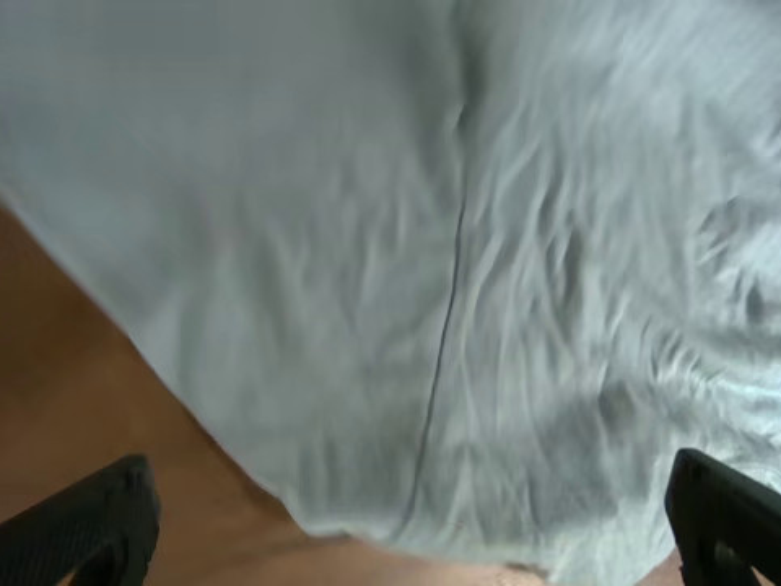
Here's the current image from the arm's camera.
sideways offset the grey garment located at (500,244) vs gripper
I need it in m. right by 0.036 m
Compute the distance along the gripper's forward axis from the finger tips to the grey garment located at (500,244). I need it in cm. ~14.3 cm
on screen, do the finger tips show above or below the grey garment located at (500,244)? below
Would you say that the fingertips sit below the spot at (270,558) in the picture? no
